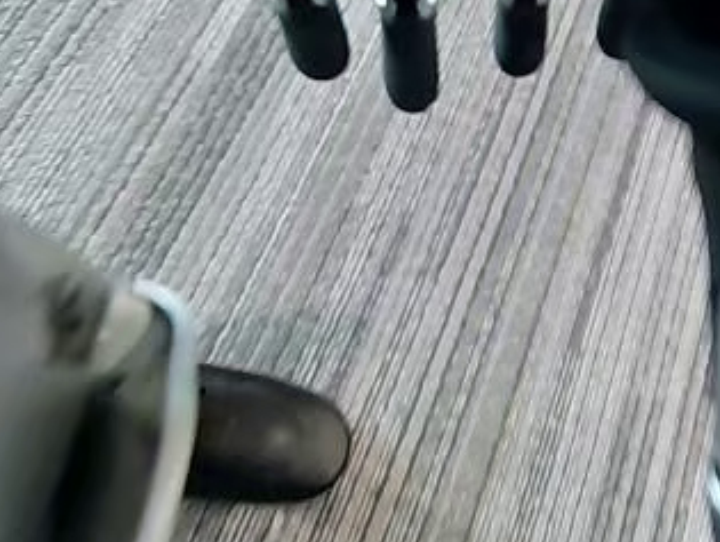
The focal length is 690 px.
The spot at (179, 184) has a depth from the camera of 43 cm.
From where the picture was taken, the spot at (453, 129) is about 46 cm away.
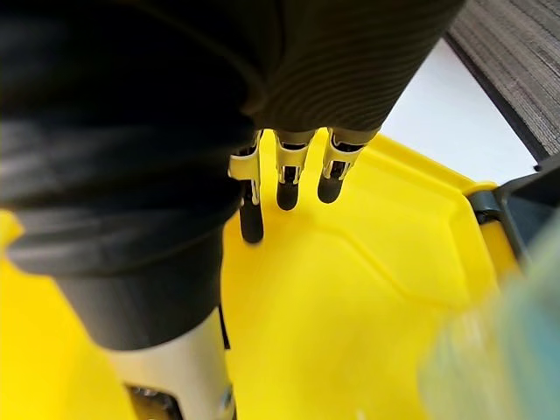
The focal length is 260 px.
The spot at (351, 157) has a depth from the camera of 13 cm.
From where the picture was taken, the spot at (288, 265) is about 19 cm away.
